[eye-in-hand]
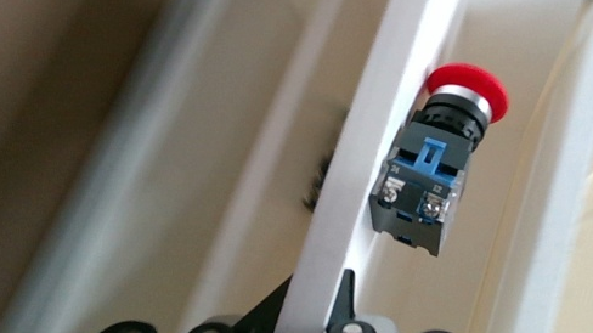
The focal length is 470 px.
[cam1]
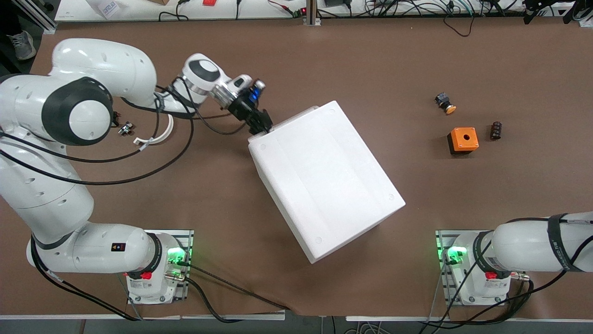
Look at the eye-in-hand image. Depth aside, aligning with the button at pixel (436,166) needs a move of forty-one millimetres to the right and forty-five millimetres up.
